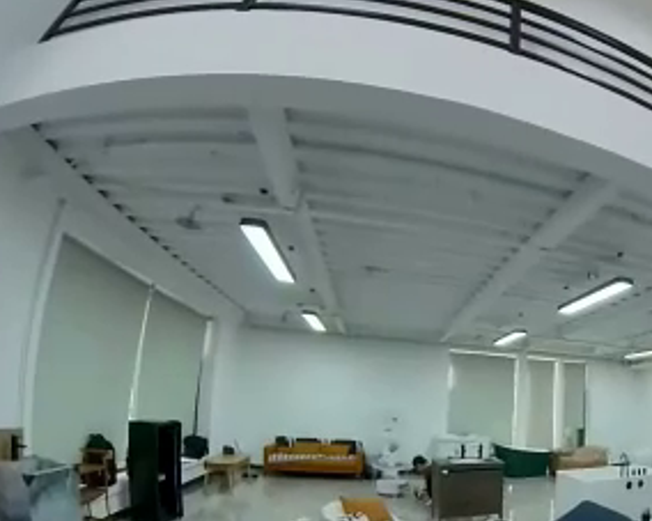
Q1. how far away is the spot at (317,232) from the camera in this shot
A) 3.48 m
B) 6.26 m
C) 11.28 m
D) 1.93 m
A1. A

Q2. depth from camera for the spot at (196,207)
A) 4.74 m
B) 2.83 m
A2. B

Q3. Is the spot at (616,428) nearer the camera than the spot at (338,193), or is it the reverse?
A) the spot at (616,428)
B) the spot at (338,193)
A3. B

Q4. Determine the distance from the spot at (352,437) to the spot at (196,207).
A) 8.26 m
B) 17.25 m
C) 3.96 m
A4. C

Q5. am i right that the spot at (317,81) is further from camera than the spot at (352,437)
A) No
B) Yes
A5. A

